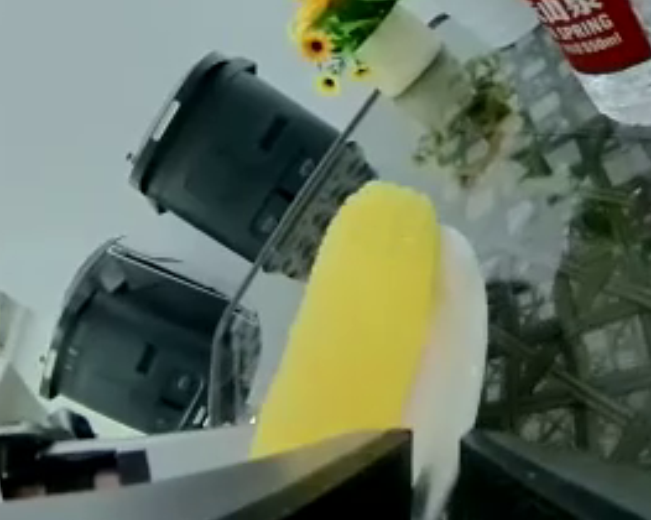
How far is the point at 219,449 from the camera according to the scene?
150 millimetres

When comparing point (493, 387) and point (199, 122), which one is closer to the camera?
point (493, 387)

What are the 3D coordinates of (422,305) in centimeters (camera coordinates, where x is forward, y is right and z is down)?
(12.5, 3.3, 1.6)

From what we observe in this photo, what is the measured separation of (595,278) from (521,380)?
54mm

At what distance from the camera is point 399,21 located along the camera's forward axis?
392mm

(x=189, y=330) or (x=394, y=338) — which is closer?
(x=394, y=338)

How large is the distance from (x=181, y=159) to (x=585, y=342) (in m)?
1.277

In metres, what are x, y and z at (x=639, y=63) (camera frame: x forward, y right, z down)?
(0.093, 0.108, -0.074)

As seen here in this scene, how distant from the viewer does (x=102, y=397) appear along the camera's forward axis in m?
1.363

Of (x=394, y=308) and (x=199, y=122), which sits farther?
(x=199, y=122)

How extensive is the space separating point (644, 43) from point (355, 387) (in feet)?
0.529

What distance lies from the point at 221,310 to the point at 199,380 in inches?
11.78

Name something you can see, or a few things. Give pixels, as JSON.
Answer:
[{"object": "corn", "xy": [350, 320]}]

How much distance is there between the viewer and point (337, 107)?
1.720 metres

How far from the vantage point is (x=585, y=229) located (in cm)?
13.9

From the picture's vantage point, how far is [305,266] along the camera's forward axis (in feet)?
1.419

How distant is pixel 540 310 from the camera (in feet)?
0.472

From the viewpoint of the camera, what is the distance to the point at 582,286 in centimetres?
12.9
